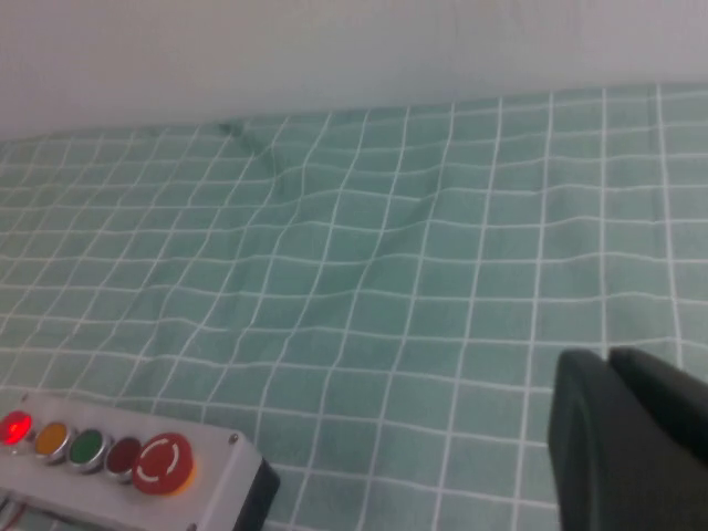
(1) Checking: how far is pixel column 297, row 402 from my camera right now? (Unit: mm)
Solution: 475 millimetres
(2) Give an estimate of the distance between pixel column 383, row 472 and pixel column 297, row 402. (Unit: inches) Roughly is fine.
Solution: 3 inches
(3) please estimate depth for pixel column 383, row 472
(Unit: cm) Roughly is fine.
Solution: 43 centimetres
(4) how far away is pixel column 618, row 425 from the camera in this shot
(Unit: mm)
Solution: 74 millimetres
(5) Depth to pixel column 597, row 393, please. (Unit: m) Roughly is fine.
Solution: 0.09 metres
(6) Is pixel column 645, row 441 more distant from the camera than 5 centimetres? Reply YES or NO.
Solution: YES
